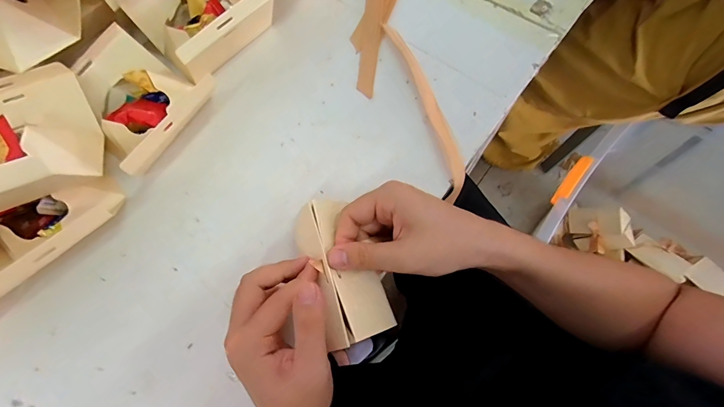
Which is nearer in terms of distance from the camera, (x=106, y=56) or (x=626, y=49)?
(x=106, y=56)

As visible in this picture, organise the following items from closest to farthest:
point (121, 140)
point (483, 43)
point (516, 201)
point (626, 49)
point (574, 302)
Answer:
point (574, 302) < point (121, 140) < point (483, 43) < point (626, 49) < point (516, 201)

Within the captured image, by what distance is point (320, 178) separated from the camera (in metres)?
0.386

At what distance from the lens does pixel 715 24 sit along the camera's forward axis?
568mm

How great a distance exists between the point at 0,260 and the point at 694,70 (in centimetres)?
113.4

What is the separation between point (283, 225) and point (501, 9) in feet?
1.291

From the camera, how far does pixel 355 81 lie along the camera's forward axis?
42.3 centimetres

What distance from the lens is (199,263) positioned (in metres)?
0.365

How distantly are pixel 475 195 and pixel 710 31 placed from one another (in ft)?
1.552

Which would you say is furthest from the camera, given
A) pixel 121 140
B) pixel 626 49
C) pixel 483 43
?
pixel 626 49

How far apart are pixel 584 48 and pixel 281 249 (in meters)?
0.704

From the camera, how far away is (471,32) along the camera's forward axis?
0.431 m

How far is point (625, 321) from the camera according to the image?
1.083 ft

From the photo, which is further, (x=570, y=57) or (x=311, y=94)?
(x=570, y=57)

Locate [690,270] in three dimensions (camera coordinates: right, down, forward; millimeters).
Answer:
(888, 181, 921)

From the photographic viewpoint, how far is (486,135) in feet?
1.279

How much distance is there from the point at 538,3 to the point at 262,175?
0.409m

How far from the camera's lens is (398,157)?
1.268 feet

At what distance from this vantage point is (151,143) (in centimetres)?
33.8

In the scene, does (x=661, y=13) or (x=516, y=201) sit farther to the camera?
(x=516, y=201)

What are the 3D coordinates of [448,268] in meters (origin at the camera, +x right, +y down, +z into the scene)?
(0.069, 0.052, 0.274)

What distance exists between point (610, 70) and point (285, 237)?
69.9 centimetres

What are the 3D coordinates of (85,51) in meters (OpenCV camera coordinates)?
(-0.315, -0.173, 0.388)
